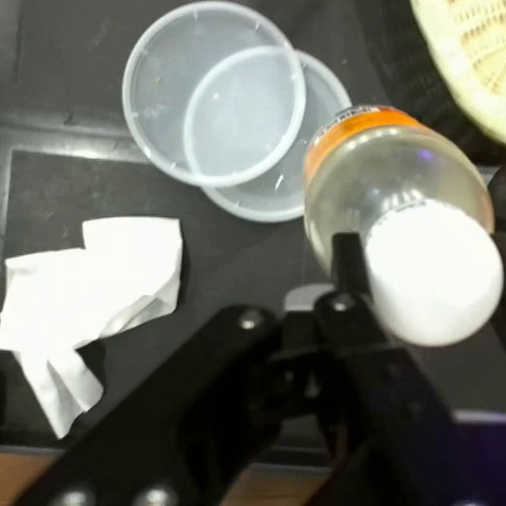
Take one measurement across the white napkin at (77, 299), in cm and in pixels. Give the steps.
Real size ≈ 13.0 cm
Endpoints: (21, 367), (146, 217)
Size in the image = √((146 − 21)² + (367 − 217)²) = 195 px
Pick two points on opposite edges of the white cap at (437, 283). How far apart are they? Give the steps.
Real size ≈ 3.6 cm
Endpoints: (425, 203), (447, 343)
Size in the image = √((447 − 425)² + (343 − 203)²) = 142 px
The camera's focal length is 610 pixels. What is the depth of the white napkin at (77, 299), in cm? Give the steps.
Depth = focal length × real size ÷ size in the image = 610 × 13.0 ÷ 195 = 40.7 cm
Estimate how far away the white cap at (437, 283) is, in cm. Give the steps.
Depth = focal length × real size ÷ size in the image = 610 × 3.6 ÷ 142 = 15.5 cm
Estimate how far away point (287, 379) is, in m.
0.117
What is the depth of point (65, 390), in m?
0.410
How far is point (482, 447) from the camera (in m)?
0.083
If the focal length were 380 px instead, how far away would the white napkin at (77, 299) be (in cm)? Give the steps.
Depth = focal length × real size ÷ size in the image = 380 × 13.0 ÷ 195 = 25.3 cm
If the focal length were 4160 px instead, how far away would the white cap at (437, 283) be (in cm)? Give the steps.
Depth = focal length × real size ÷ size in the image = 4160 × 3.6 ÷ 142 = 105.5 cm
